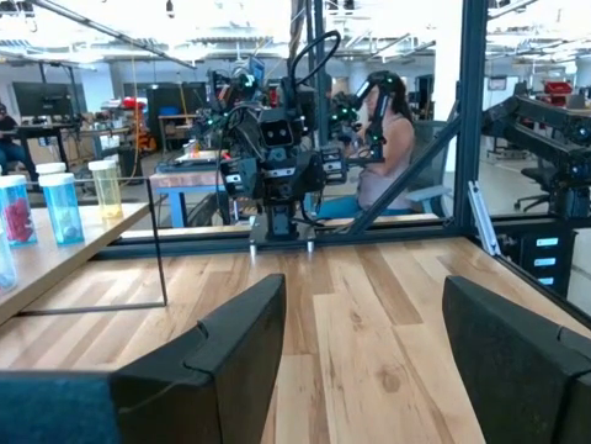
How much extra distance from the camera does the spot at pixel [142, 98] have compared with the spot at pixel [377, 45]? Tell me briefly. The spot at pixel [142, 98] is farther by 0.7 m.
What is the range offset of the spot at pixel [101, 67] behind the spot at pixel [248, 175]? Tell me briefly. Close to 3.8 m.
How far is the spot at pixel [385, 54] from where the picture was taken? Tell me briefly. It's about 3.9 m away.
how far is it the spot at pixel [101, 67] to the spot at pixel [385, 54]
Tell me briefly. It comes to 3.0 m.
